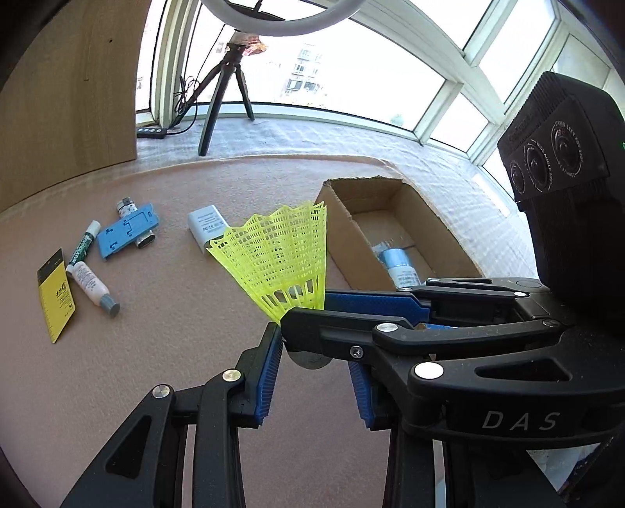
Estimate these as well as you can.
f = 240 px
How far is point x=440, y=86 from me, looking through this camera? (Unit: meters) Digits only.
0.640

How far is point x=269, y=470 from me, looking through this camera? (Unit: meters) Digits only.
0.141

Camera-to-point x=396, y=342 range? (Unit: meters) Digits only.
0.065

